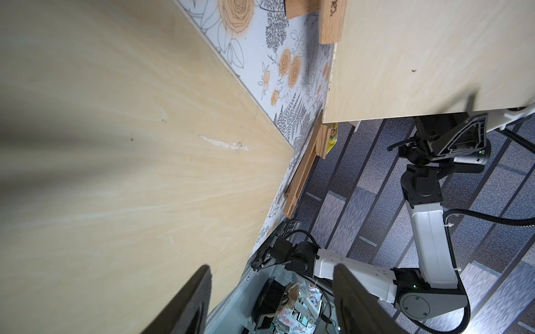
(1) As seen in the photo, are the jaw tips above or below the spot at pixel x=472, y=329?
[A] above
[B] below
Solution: [A] above
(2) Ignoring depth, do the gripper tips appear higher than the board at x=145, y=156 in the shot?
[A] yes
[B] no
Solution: [B] no
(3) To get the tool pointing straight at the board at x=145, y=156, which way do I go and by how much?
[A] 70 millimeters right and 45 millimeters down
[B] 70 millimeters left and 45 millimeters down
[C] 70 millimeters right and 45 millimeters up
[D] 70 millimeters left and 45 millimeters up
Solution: [D] 70 millimeters left and 45 millimeters up
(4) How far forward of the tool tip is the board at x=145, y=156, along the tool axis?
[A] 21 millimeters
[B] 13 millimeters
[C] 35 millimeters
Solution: [C] 35 millimeters
